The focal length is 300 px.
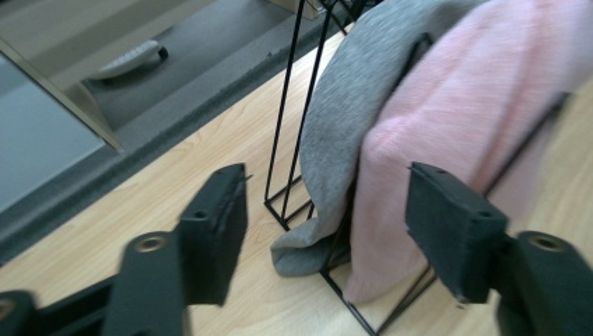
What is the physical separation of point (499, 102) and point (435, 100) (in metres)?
0.022

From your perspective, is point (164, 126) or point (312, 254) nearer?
point (312, 254)

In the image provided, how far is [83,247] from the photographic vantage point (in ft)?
1.100

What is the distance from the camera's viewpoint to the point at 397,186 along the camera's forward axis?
14.0cm

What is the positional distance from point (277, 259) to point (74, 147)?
50.32 inches

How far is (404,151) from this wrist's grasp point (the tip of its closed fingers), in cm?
4.4

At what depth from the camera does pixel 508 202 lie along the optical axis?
0.143 metres

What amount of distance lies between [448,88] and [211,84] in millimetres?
1447

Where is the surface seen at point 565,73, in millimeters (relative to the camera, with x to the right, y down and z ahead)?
(93, -33, 104)

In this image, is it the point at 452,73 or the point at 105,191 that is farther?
the point at 105,191

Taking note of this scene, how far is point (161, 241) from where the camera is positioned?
68 millimetres

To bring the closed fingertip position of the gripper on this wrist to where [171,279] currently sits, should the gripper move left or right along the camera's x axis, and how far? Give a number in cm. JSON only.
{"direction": "left", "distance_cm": 3.3}

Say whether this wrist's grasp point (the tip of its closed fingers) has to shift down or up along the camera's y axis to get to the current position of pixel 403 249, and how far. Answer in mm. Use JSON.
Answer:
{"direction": "down", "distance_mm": 38}

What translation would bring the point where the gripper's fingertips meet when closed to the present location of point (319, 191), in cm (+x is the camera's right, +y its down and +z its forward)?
(0.4, 0.6, 6.6)

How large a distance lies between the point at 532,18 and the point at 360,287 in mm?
183

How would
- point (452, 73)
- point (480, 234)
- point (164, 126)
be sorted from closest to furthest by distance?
point (480, 234) < point (452, 73) < point (164, 126)

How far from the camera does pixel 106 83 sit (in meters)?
1.637

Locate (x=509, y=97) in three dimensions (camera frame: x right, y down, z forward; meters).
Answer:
(0.077, -0.026, 0.109)

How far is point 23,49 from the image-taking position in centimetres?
95.9

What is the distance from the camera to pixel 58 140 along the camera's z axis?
1143 mm

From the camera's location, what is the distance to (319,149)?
0.545 ft

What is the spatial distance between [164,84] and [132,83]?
214mm

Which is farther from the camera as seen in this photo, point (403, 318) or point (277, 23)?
point (277, 23)

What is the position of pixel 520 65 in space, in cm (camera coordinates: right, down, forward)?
(7.8, -3.6, 10.5)

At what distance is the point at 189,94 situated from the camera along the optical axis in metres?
1.435

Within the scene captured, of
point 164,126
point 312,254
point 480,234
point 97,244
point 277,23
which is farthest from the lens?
point 277,23

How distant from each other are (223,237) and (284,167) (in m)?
0.264
